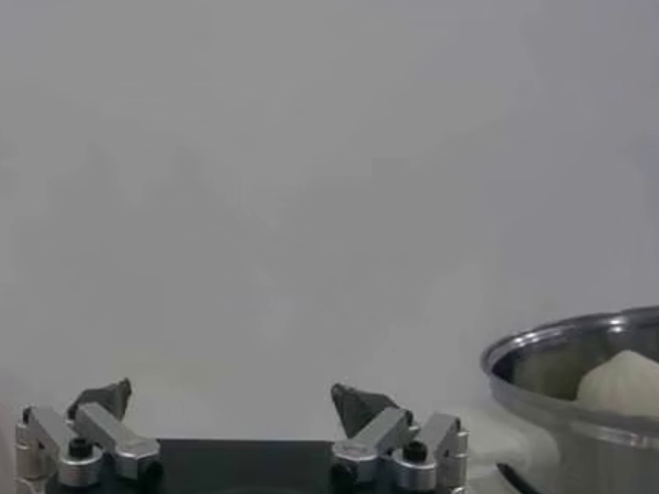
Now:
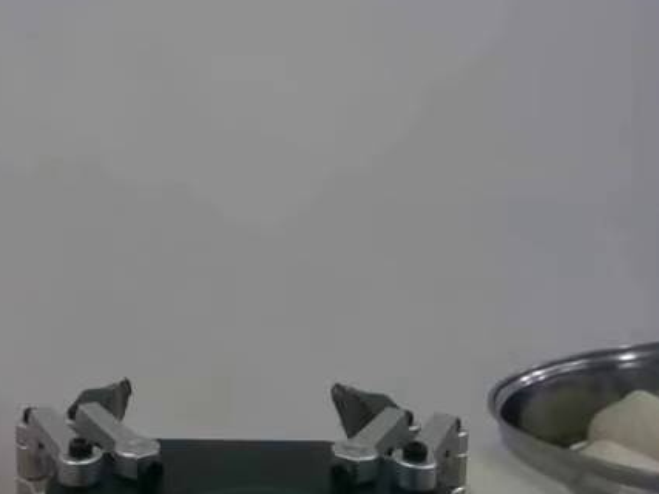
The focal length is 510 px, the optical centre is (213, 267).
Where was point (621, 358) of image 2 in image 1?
[611, 323]
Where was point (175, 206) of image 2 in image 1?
[184, 175]
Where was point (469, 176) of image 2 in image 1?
[474, 147]
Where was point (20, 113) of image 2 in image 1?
[33, 83]
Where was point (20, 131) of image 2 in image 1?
[33, 101]
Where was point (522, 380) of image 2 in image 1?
[516, 341]
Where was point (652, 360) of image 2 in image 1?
[640, 324]
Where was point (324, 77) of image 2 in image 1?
[332, 48]
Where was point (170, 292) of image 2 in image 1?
[179, 259]
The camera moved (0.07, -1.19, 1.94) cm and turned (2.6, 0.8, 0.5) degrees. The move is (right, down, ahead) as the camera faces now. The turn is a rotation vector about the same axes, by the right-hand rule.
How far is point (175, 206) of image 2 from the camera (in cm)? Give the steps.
Same point in image 1: (184, 175)
Lens distortion: small
Without the rotation = (184, 175) rotated by (-2.6, -0.8, -0.5) degrees = (176, 199)
Parallax in y = 199 - 206 = -7 px, too small to triangulate
Depth ≈ 66.0 cm
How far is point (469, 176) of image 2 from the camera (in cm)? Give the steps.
Same point in image 1: (474, 147)
Lens distortion: small
Without the rotation = (474, 147) rotated by (-2.6, -0.8, -0.5) degrees = (462, 170)
Parallax in x = 462 - 469 = -7 px, too small to triangulate
Depth ≈ 63.2 cm
